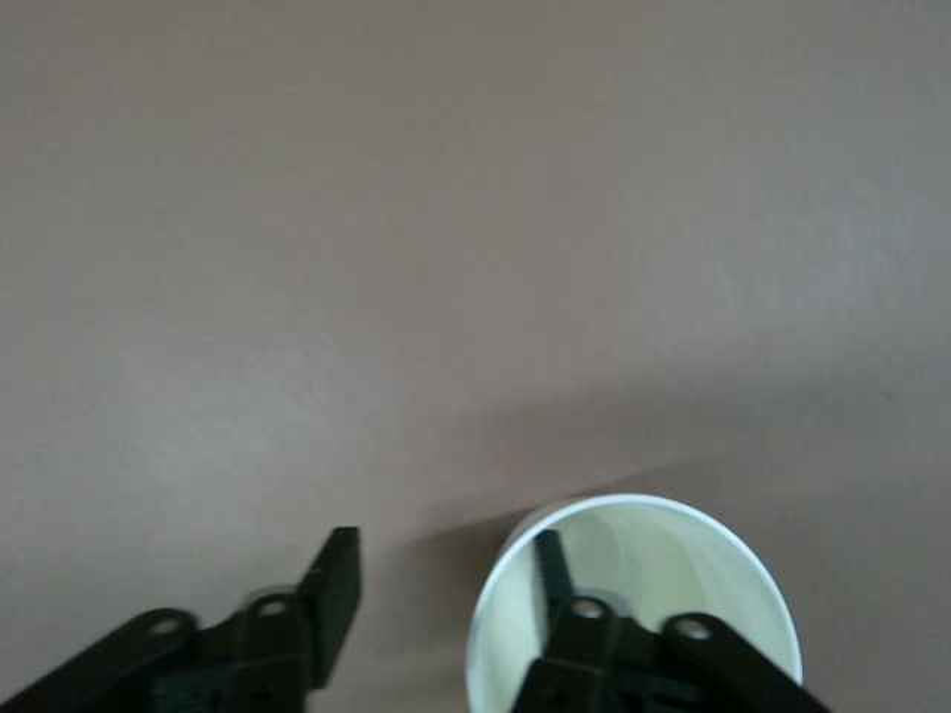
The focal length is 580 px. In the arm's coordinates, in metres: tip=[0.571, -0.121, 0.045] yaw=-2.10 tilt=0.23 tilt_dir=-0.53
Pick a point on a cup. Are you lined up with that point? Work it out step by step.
Cup: at (645, 553)
Going straight down, the gripper lands at: (453, 549)
Offset right in the image: about 0.067 m
Offset up in the image: about 0.000 m
Image right, in the arm's axes = (cos(yaw), sin(yaw)) = (cos(-2.10), sin(-2.10)) = (-0.505, -0.863)
Image up, in the arm's axes = (-sin(yaw), cos(yaw)) = (0.863, -0.505)
Move = offset right * image right + offset up * image up = 0.067 * (-0.505, -0.863) + 0.000 * (0.863, -0.505) = (-0.034, -0.058) m
Goal = tip + move = (0.571, -0.121) + (-0.034, -0.058) = (0.537, -0.179) m
Length of the move = sqrt((-0.034)^2 + (-0.058)^2) = 0.067 m
Lined up (within 0.02 m)? 0.067 >= 0.02, so no
